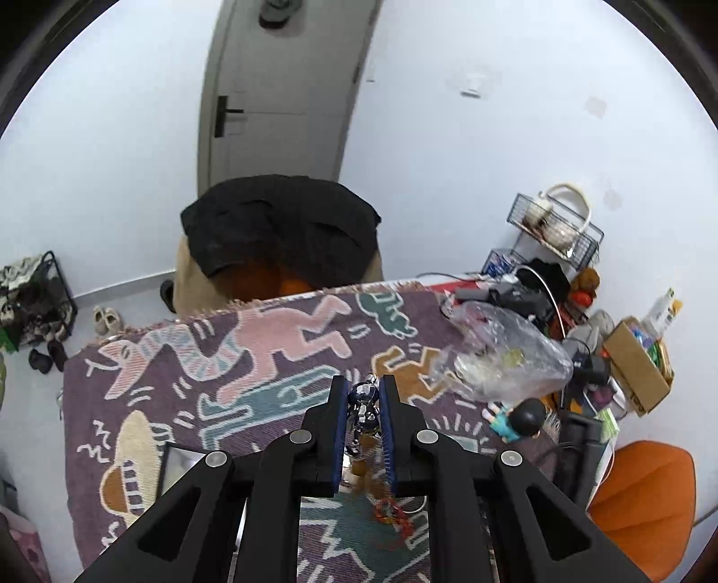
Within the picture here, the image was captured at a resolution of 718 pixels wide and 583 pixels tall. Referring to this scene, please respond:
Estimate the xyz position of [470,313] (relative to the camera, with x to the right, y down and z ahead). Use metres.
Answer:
(0.206, 0.002, 0.494)

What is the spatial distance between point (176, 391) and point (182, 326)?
0.107m

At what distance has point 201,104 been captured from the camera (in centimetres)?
91.2

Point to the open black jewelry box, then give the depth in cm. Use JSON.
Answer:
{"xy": [179, 467], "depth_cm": 23.6}

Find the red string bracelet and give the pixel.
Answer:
[392,516]

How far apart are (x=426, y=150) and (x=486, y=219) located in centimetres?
42.8

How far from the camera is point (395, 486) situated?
67mm

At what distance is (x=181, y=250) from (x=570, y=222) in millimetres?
1053

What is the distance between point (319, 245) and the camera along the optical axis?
0.624 metres

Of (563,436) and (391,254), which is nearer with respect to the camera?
(563,436)

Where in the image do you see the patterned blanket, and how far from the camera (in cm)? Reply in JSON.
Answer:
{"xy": [269, 341], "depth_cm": 43.9}

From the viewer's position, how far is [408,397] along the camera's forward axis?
42.2cm

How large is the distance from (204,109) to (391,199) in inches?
43.68

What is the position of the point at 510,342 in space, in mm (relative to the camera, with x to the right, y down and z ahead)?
(284, 59, 471)

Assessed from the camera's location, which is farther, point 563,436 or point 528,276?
point 528,276

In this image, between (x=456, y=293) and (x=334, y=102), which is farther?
(x=334, y=102)

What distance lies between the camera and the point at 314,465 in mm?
72

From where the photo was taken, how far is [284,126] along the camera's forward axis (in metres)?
1.255

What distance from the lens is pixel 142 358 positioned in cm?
33.8

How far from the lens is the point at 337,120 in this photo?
54.43 inches
